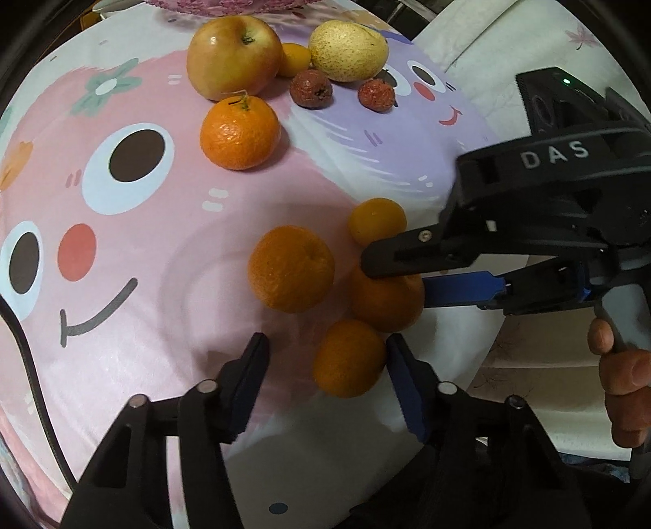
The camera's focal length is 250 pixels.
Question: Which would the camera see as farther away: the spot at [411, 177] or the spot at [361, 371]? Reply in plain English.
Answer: The more distant is the spot at [411, 177].

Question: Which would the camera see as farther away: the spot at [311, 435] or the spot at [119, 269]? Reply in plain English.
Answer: The more distant is the spot at [311, 435].

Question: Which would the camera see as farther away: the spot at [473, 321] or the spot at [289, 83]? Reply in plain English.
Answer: The more distant is the spot at [473, 321].

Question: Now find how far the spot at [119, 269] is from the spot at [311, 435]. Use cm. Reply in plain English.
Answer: Straight line: 14.1 cm.

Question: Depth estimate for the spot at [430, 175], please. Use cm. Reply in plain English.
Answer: About 19.2 cm from the camera.

